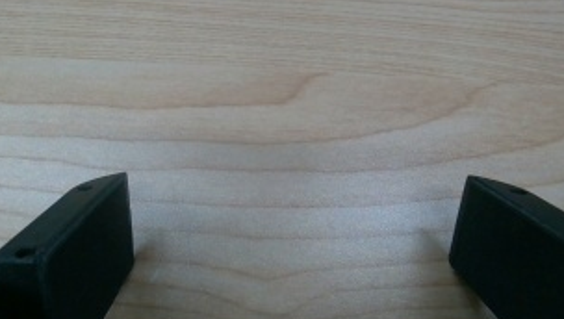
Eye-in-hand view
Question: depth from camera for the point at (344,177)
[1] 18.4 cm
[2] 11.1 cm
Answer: 2

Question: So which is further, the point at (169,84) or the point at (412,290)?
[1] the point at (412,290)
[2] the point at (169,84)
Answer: 2

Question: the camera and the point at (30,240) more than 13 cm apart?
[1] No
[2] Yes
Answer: 1

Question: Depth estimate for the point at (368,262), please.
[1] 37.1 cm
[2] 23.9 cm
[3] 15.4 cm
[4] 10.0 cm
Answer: 4

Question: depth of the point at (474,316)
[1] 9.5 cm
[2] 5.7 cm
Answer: 1

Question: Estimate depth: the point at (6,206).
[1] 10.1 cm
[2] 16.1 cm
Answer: 1

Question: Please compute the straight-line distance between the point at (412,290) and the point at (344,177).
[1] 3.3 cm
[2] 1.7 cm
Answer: 1

